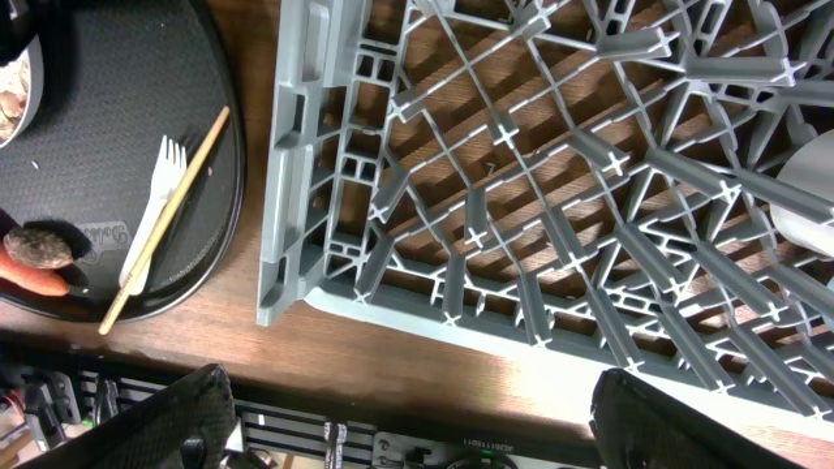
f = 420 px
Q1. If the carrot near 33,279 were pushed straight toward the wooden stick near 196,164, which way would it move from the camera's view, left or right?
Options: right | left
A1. right

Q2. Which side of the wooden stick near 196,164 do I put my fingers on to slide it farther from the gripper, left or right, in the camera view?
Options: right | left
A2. right

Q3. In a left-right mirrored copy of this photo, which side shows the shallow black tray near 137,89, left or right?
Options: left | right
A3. right

